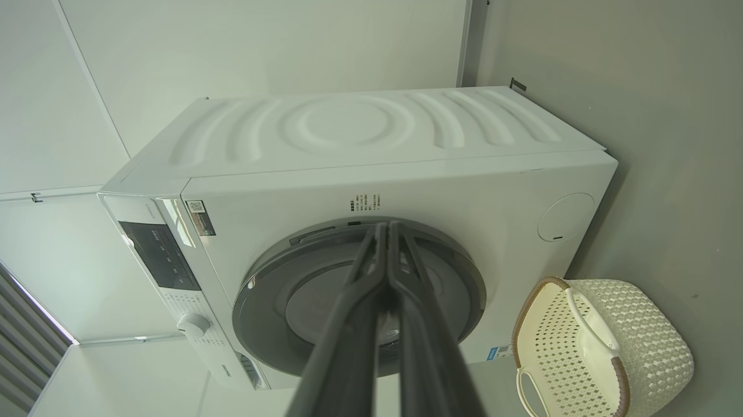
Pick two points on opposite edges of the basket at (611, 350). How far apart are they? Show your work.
Physical span ≈ 30.3 cm
Edges: (513, 350), (689, 350)
Span in pixels = 689 − 513 = 176 px
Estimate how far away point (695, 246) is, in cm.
41.9
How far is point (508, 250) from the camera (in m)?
0.58
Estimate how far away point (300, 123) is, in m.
0.60
